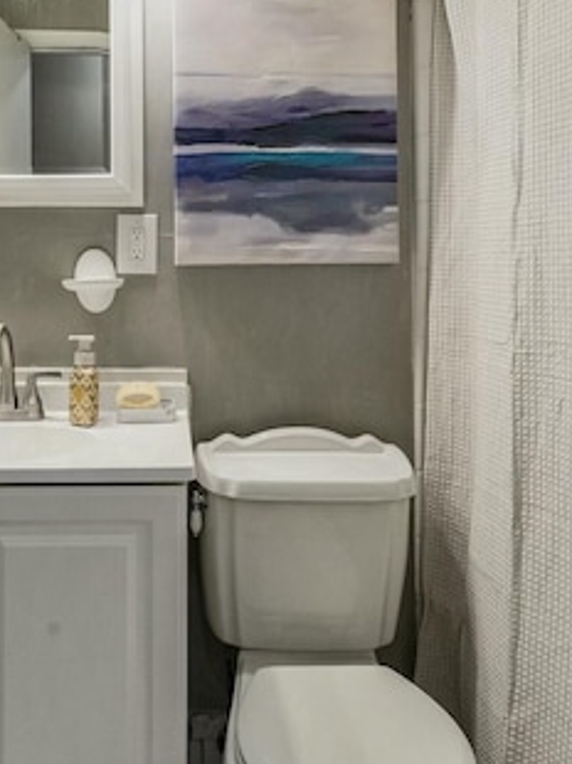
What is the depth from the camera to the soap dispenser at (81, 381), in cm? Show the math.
Opposite edges: (83, 334), (83, 427)
Real span across the line of sight ~ 20.5 cm
Span in the image = 427 - 334 = 93 px
Focal length ~ 710 px
Depth = focal length * real span / span in the image = 710 * 20.5 / 93 = 156.5 cm
